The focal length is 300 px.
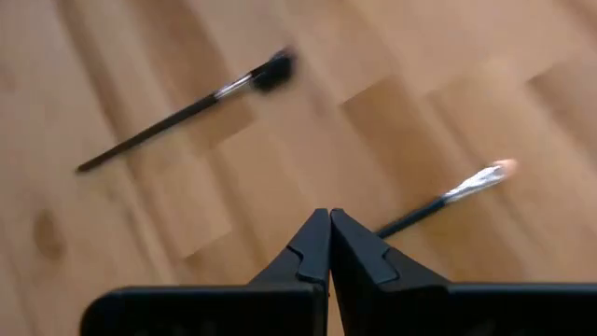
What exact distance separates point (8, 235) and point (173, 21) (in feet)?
0.575

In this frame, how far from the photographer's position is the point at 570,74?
0.161 meters

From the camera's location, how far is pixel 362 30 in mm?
182

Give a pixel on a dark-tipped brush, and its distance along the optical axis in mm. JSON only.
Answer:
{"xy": [189, 110], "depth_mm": 186}

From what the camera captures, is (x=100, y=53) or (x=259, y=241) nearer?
(x=259, y=241)

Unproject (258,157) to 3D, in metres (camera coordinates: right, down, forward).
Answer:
(-0.026, -0.007, 0.178)

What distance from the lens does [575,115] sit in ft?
0.516

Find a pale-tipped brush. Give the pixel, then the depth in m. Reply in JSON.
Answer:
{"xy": [448, 200], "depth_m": 0.158}

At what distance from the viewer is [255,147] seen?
0.588 feet

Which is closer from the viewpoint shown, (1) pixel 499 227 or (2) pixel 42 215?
(1) pixel 499 227

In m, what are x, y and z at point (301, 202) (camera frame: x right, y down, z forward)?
(-0.001, 0.018, 0.170)

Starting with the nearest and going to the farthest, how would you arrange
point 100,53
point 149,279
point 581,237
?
1. point 581,237
2. point 149,279
3. point 100,53

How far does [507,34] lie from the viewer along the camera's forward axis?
17.0 cm

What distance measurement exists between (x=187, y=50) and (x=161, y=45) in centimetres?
2.0

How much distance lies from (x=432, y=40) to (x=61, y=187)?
248 mm

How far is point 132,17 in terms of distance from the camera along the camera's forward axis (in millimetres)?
208

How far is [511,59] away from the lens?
16.7 centimetres

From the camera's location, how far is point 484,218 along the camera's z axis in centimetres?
15.5

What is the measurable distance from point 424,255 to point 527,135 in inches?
3.29
